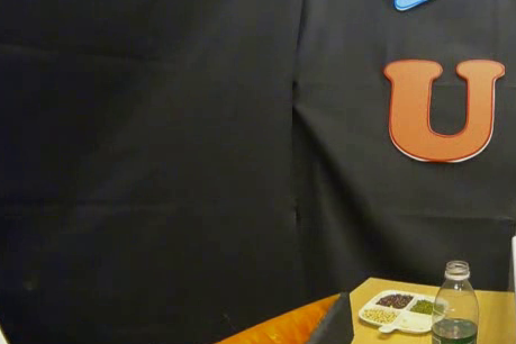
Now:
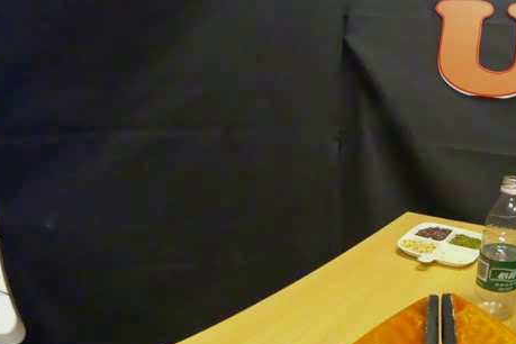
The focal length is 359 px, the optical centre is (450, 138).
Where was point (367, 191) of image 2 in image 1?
[329, 260]
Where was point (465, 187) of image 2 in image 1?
[425, 251]
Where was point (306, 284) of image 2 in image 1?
out of view
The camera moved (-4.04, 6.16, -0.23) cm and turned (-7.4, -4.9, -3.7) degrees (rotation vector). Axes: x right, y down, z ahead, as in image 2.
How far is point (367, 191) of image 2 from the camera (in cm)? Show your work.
Match in image 1: (329, 260)
Lens distortion: too large to triangulate
Depth by eye ≈ 95.1 cm
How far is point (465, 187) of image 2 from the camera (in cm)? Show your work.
Match in image 1: (425, 251)
Lens distortion: too large to triangulate
Depth by eye ≈ 90.8 cm
